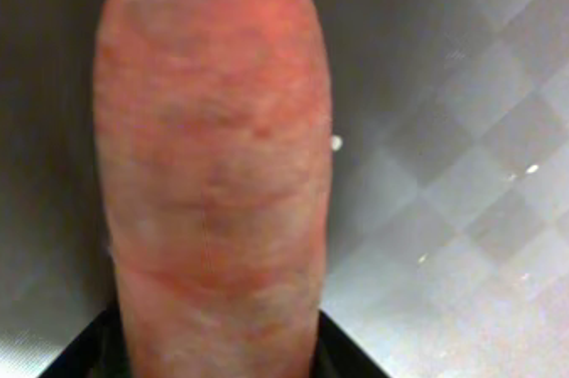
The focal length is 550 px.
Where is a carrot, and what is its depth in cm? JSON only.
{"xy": [213, 100], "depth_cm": 6.3}
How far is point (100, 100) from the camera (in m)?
0.069
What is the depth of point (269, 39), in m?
0.064
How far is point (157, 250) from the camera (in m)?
0.070
